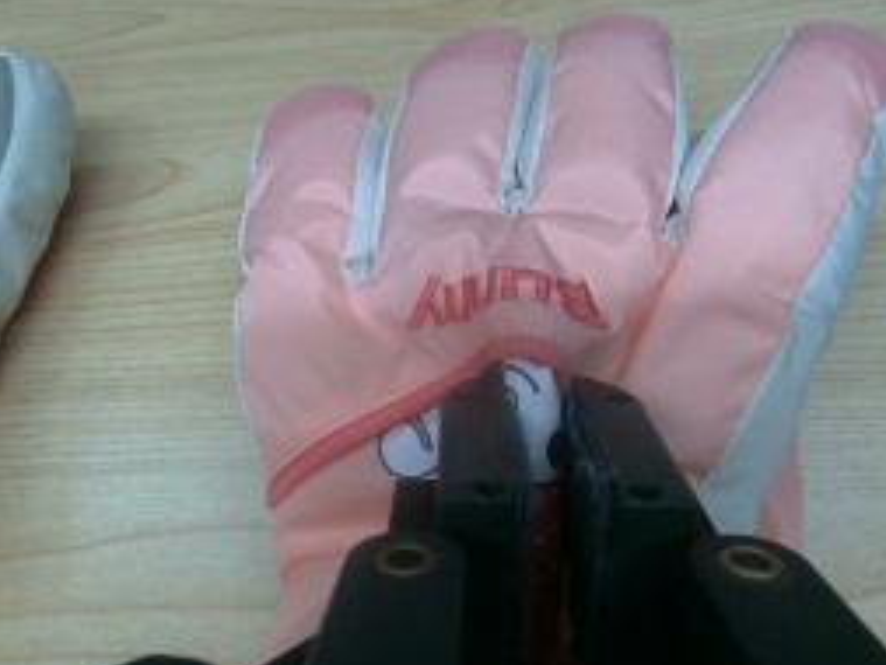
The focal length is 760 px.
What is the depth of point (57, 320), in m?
0.171
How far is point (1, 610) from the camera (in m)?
0.140
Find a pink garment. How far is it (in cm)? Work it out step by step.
Location: (513, 225)
Edge pixels: (238, 358), (850, 281)
Span in pixels = √((850 - 238)² + (358 - 281)²) = 617 px
Physical span ≈ 8.7 cm
Depth = focal length · physical span / span in pixels = 760 · 8.7 / 617 = 10.7 cm
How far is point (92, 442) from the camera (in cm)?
15.6
